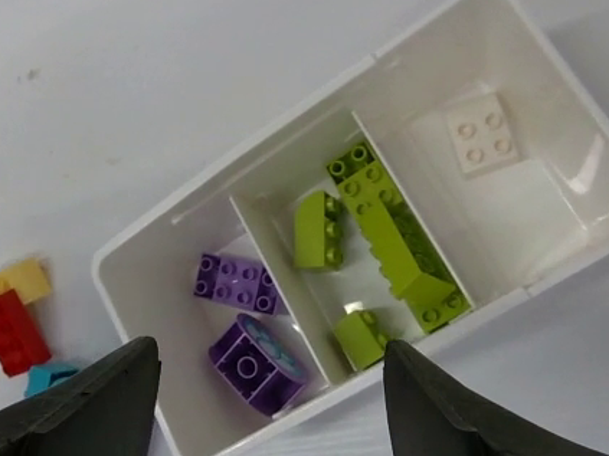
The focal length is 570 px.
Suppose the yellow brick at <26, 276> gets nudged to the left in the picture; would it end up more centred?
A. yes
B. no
B

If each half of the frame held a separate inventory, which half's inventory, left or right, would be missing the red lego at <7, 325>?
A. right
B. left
A

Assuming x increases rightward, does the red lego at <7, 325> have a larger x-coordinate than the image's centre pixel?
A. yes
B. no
B

